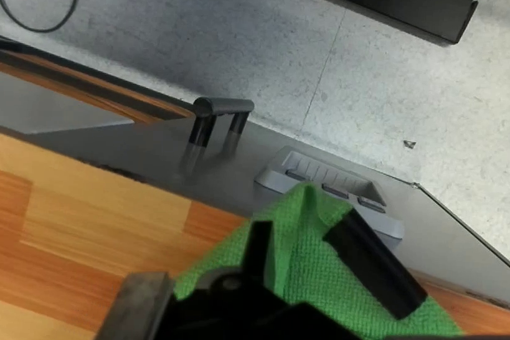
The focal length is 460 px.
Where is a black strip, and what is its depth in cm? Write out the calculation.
Location: (376, 266)
Opposite edges: (338, 223), (413, 311)
Span in the image = sqrt((413 - 338)^2 + (311 - 223)^2) = 116 px
Real span ≈ 4.9 cm
Depth = focal length * real span / span in the image = 460 * 4.9 / 116 = 19.4 cm
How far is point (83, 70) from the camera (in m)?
0.683
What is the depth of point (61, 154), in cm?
20.3
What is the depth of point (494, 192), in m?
0.789
